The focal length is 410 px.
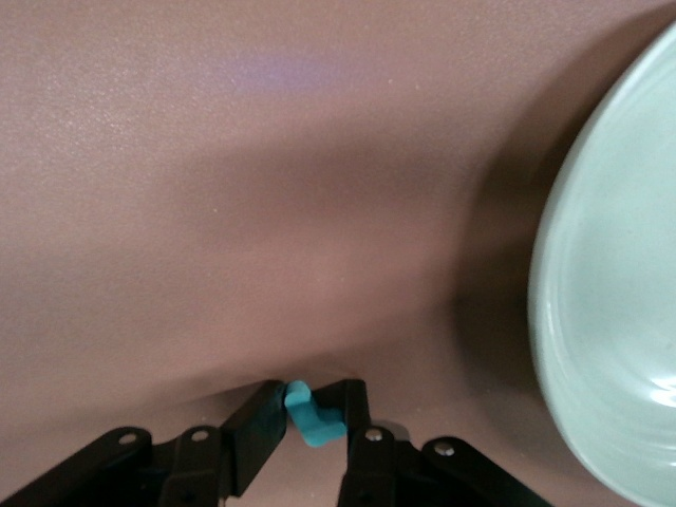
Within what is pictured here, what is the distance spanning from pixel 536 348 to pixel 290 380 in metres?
0.085

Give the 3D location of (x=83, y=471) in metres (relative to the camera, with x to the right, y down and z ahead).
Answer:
(-0.063, 0.054, 0.100)

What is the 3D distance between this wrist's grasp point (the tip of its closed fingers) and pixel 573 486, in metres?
0.121

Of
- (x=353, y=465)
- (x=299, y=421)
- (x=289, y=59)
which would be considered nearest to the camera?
(x=353, y=465)

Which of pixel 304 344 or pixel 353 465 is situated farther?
pixel 304 344

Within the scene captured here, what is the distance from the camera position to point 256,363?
5.89 inches

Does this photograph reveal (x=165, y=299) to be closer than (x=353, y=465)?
No

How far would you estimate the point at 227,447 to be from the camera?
114 mm

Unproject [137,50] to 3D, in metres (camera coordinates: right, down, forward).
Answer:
(-0.060, -0.061, 0.120)

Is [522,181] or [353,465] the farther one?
[522,181]

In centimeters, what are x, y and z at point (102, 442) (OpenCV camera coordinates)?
(-6.5, 5.1, 11.1)

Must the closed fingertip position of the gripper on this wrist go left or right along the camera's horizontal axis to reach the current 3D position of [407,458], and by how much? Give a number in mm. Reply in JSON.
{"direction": "right", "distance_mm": 29}

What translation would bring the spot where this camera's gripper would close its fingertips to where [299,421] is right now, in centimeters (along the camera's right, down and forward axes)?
(-0.4, 0.1, -1.6)

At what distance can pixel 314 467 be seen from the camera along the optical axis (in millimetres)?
163

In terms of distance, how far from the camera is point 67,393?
0.146 meters

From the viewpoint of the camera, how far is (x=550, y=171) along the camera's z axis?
0.140 meters

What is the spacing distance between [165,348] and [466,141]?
0.126 m

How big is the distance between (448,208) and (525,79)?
4.8cm

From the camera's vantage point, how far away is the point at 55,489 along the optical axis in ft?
0.311

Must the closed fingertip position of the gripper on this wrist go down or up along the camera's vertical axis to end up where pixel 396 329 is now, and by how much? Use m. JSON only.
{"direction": "up", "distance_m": 0.033}

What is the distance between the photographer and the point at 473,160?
137mm

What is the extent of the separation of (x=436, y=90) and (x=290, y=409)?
12.1cm

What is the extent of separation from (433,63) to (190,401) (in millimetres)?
145

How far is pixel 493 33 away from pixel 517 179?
0.155 feet

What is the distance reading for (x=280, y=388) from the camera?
0.150 m

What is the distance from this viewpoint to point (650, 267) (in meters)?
0.150

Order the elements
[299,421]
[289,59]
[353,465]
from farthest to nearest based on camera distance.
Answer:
1. [299,421]
2. [289,59]
3. [353,465]
